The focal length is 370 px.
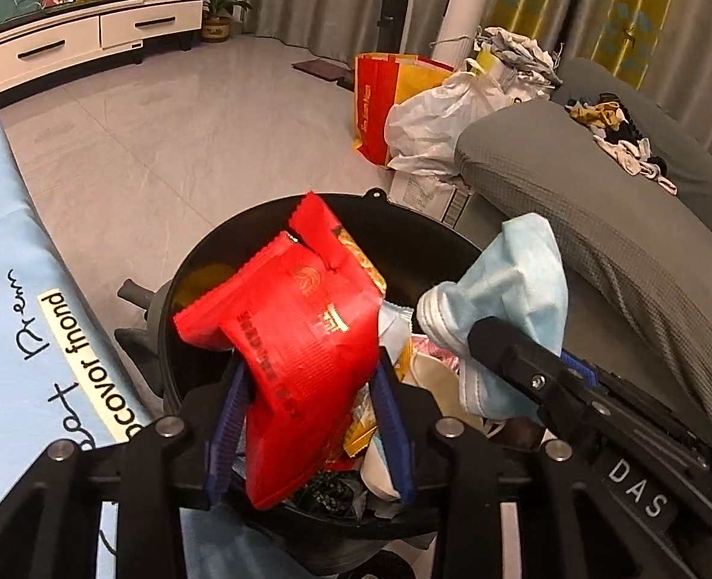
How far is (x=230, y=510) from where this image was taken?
0.406 feet

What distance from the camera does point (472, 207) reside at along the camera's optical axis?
0.648 meters

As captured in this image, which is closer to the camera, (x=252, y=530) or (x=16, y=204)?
(x=252, y=530)

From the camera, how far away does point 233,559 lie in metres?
0.110

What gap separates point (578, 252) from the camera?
19.68 inches

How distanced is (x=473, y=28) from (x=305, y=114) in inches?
32.69

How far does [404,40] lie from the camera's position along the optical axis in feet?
4.767

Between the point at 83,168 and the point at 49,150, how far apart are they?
0.223 meters

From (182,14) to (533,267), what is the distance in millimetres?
2106

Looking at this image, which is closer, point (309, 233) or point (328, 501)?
point (309, 233)

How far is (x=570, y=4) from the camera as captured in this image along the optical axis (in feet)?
3.336

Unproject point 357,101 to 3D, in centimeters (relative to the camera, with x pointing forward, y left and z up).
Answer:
(107.1, -1.9, 59.1)

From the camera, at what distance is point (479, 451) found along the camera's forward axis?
0.073m

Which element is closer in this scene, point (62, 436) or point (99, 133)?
point (62, 436)

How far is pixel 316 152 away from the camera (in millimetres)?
1121

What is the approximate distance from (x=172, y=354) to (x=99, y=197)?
2.898 ft

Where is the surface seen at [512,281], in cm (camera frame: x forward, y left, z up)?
(13.4, -6.0, 0.2)
